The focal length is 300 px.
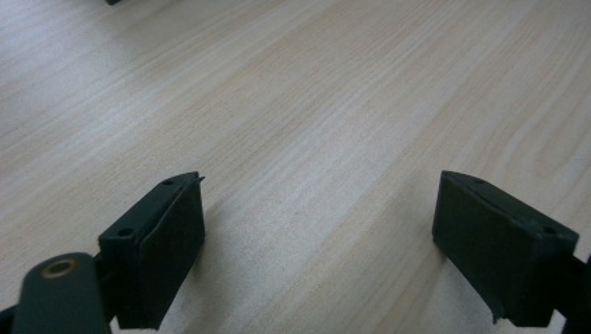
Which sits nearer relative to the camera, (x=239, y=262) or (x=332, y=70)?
(x=239, y=262)

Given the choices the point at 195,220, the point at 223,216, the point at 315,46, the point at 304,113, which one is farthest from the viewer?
the point at 315,46

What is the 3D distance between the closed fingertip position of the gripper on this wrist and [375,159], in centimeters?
2.5

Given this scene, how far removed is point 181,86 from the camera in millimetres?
136

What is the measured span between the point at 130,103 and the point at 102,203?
0.047 metres

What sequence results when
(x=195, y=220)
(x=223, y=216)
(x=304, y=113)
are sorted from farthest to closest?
(x=304, y=113) → (x=223, y=216) → (x=195, y=220)

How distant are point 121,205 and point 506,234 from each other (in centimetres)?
11.6

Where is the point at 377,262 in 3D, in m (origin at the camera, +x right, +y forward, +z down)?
(0.027, 0.100, 0.031)

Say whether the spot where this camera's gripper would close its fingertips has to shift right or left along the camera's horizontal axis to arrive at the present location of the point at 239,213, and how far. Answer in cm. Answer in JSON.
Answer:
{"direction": "left", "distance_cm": 3.0}

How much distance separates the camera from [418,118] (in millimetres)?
129

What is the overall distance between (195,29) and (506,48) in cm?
15.9

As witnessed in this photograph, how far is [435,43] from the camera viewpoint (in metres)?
0.152

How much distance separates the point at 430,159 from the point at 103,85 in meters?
0.145

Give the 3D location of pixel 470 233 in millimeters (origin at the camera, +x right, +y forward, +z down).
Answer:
(44, 77, 17)

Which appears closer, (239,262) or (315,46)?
(239,262)

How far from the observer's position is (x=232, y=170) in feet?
0.380

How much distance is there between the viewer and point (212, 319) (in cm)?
9.1

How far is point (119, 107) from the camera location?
0.130m

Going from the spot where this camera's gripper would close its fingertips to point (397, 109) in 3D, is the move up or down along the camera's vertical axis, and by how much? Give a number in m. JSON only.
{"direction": "up", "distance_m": 0.033}

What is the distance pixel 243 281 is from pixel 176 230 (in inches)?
1.35

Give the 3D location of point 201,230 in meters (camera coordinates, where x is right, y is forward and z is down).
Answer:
(-0.030, 0.096, 0.020)

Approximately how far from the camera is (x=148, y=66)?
0.143 m

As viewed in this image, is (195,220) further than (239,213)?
No

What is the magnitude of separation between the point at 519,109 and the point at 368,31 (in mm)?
79

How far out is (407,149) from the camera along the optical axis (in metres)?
0.121

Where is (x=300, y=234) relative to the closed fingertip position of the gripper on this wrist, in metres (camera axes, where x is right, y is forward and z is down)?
(-0.008, -0.010, 0.016)

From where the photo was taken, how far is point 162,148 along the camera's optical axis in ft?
0.395
